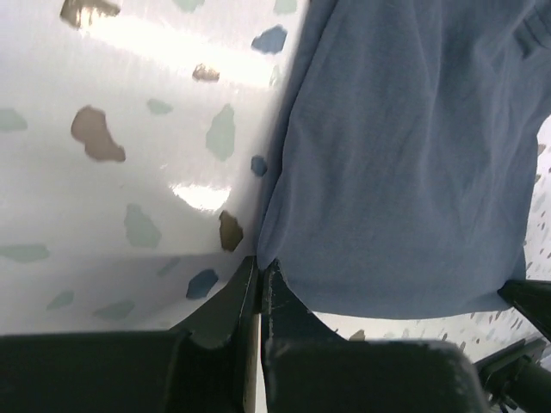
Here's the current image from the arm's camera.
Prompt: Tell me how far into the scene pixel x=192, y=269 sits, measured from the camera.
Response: 5.5 inches.

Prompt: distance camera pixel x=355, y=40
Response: 5.7 inches.

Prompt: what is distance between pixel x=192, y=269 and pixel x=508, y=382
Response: 19.3 inches.

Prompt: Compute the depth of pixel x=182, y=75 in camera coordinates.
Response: 4.5 inches.

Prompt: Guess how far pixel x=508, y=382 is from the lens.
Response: 17.1 inches.

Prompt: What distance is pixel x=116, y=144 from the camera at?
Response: 4.3 inches.

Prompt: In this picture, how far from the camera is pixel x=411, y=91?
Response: 6.6 inches.

